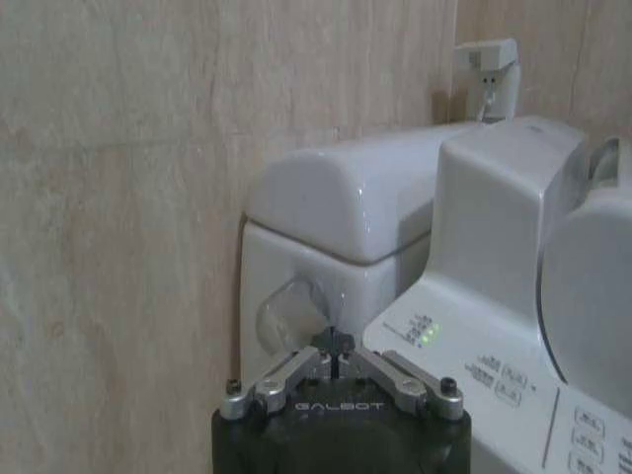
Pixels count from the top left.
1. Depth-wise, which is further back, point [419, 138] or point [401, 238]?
Point [419, 138] sits farther back.
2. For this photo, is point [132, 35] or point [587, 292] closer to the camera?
Point [587, 292] is closer.
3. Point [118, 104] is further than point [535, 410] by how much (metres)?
0.100 m, approximately.
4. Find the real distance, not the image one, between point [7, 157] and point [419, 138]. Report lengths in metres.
It's about 0.347 m.
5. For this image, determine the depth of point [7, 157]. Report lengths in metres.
0.210 m from the camera.
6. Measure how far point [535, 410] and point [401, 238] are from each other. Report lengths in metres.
About 0.134 m.
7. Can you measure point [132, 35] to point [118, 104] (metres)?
About 0.044 m.
